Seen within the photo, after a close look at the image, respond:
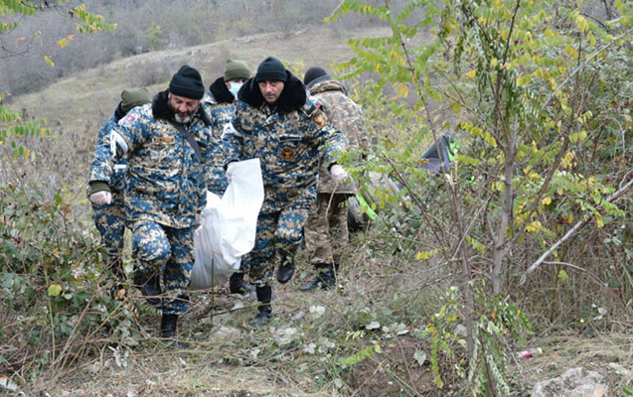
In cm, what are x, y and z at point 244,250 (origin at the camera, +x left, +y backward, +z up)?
(47, -436, -34)

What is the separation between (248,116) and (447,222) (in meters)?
1.60

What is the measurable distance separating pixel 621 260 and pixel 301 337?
1.89m

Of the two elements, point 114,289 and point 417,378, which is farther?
point 114,289

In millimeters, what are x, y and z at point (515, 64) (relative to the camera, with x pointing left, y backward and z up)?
(-705, -2361, 477)

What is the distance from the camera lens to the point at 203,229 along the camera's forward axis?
4.49 meters

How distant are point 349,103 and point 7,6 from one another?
9.90 ft

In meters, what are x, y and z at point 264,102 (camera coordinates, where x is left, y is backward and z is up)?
(0.35, -4.51, 0.65)

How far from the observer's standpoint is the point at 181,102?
13.4 feet

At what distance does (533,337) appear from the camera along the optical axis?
12.2 ft

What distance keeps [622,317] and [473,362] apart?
1.53 meters

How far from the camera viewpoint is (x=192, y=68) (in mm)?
4031

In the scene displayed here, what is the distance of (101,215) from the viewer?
468cm

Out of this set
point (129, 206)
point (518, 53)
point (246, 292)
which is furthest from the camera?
point (246, 292)

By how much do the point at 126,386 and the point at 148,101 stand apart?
2272 millimetres

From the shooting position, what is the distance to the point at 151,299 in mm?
4285

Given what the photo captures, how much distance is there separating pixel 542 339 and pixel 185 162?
2.33 meters

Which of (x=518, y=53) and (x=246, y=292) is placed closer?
(x=518, y=53)

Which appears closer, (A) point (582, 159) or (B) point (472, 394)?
(B) point (472, 394)

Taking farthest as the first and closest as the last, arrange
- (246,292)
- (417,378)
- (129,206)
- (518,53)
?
1. (246,292)
2. (129,206)
3. (417,378)
4. (518,53)

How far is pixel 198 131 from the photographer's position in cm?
425

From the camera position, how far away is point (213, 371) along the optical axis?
12.1 feet

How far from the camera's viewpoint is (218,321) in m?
4.60
